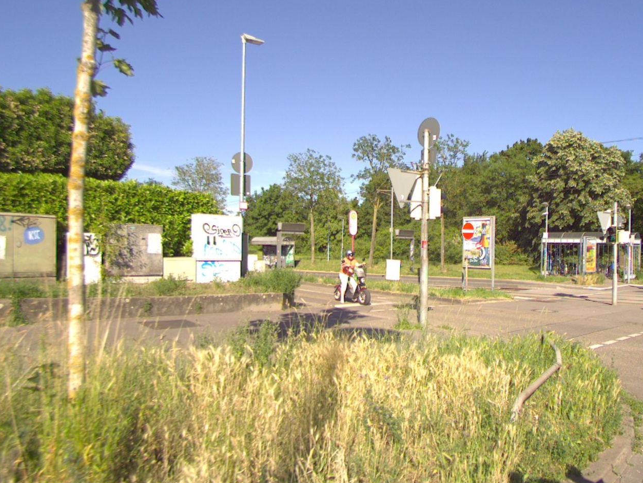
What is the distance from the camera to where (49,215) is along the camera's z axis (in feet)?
34.6

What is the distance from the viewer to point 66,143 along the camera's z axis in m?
12.2

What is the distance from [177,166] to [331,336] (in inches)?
2289

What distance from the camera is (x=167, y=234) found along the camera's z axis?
12034 millimetres

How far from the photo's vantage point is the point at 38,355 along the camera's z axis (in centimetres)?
656

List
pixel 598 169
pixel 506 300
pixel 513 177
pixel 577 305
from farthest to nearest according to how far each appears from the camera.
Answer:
pixel 513 177, pixel 598 169, pixel 506 300, pixel 577 305

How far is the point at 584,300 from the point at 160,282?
48.3 ft

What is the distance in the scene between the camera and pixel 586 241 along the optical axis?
32.7 meters

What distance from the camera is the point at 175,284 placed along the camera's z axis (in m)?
10.8

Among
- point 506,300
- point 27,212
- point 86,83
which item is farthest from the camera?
point 506,300

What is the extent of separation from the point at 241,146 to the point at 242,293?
504cm

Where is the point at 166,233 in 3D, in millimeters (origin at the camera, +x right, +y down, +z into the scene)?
(-3478, -173, 12056)

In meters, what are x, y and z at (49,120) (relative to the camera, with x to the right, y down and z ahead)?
(-5.96, -2.56, 12.08)

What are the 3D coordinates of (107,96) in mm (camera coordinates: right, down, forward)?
(-1362, -892, 3482)

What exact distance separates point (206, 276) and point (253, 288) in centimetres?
147

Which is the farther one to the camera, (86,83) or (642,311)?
(642,311)

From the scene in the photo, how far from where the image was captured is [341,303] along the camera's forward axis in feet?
49.1

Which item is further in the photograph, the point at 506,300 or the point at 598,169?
the point at 598,169

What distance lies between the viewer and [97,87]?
3.13 metres

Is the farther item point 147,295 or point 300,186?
point 300,186

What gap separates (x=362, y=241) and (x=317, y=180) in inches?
931

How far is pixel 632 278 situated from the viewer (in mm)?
28545

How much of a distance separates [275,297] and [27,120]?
21.2 ft
